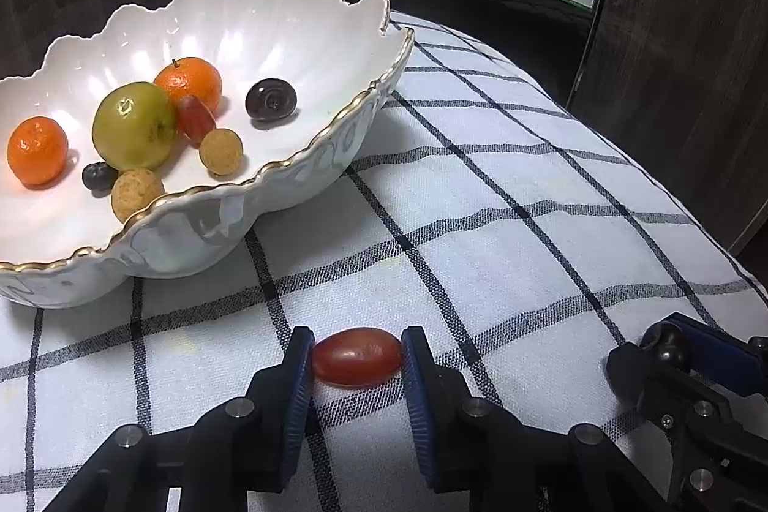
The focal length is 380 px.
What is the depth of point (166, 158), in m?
0.177
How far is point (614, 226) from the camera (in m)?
0.155
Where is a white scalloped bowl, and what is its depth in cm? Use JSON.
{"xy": [299, 27], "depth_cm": 22.8}
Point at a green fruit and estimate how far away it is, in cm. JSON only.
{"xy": [135, 125], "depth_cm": 15.2}
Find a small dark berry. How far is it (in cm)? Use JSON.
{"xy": [100, 176], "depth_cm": 16.4}
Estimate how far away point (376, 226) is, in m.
0.164
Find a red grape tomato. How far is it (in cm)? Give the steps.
Position in the image: (356, 357)
Endpoints: (357, 327), (357, 388)
Size in pixels = 388 − 327 = 61 px
True size ≈ 2.0 cm
Distance from the camera = focal length × true size ÷ size in pixels = 380 × 2.0 ÷ 61 = 12.5 cm
